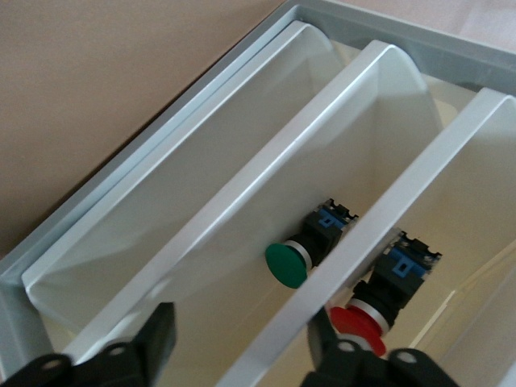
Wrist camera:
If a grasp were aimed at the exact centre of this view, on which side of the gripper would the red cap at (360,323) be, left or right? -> right
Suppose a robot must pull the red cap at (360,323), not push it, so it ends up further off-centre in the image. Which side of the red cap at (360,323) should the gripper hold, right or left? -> right
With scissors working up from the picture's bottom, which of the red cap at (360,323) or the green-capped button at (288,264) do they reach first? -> the red cap
